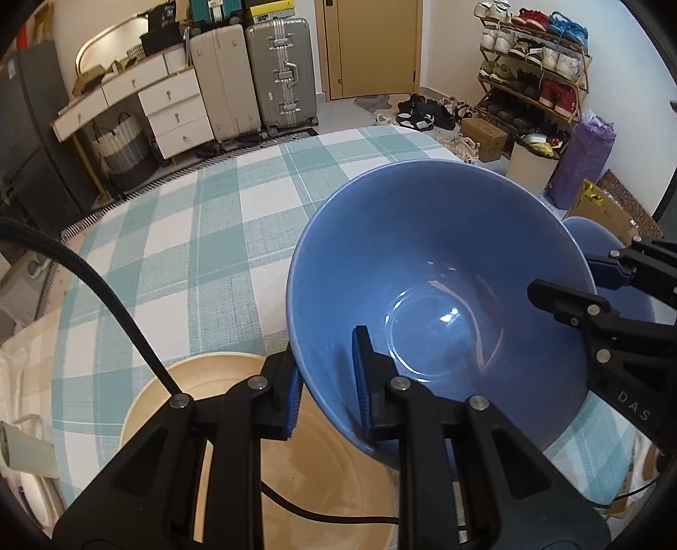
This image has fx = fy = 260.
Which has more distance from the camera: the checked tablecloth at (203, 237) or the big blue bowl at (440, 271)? checked tablecloth
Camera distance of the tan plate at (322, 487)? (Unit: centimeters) 15.5
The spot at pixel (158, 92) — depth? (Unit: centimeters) 112.1
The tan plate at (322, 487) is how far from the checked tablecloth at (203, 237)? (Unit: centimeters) 34.8
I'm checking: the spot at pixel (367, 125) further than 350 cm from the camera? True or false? False.
